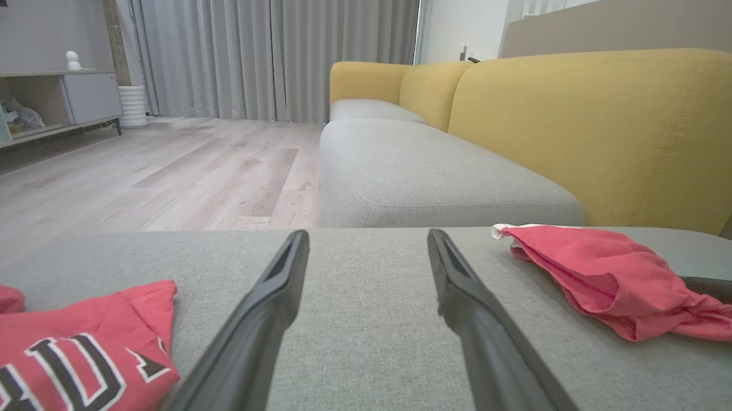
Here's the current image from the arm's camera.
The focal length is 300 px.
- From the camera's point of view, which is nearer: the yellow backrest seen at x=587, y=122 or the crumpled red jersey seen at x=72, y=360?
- The crumpled red jersey, by the look of it.
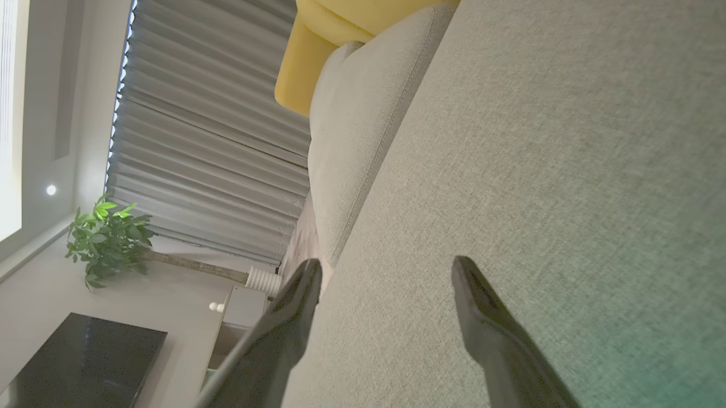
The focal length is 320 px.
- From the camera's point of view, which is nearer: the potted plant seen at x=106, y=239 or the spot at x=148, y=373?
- The spot at x=148, y=373, by the look of it.
